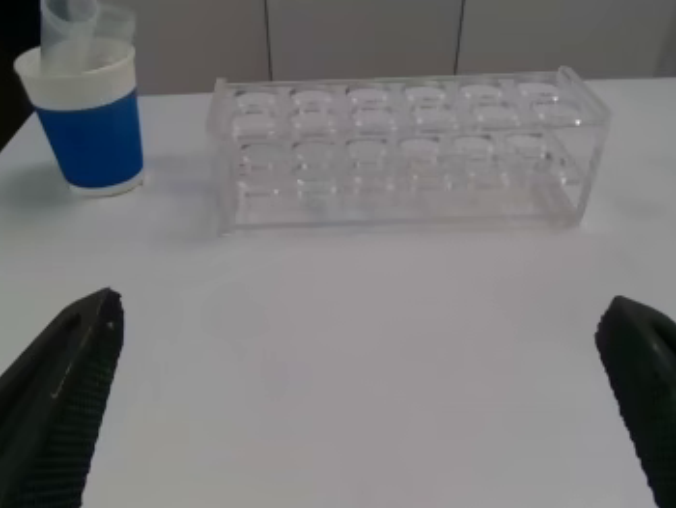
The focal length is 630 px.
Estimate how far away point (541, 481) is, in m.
0.262
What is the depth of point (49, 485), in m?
0.085
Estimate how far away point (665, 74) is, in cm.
107.4
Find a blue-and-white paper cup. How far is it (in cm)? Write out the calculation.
Pixel: (84, 103)
Opposite edges: (42, 124), (138, 116)
Size in the image = √((138 − 42)² + (124 − 116)²) = 96 px
Physical size ≈ 6.4 cm
Distance from the camera = focal length × physical size ÷ size in the image = 630 × 6.4 ÷ 96 = 42.0 cm
